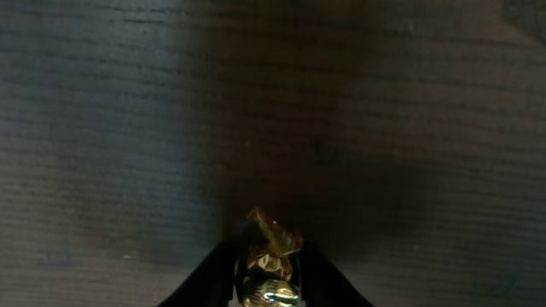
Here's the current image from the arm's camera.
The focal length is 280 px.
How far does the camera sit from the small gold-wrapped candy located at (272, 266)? Somewhere near 8.2 cm.
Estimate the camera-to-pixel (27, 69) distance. About 7.1 cm.
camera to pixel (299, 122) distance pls Roughly 7.8 cm from the viewpoint.
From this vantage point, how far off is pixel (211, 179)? I'd estimate 8.6 cm.
